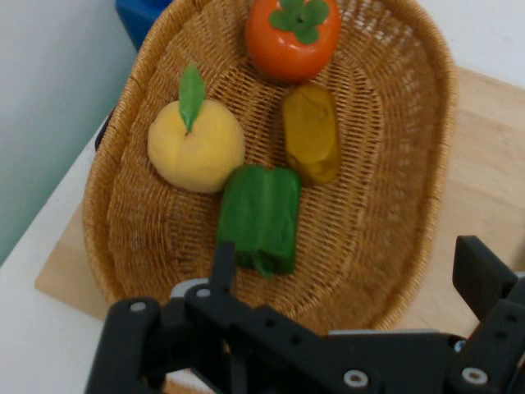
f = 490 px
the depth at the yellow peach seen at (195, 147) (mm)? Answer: 392 millimeters
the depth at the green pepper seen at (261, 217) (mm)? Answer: 375 millimeters
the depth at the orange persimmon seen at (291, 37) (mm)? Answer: 429 millimeters
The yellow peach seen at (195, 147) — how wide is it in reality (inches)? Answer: 3.1 inches
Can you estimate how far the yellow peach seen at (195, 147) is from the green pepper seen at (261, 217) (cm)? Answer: 7.7 centimeters
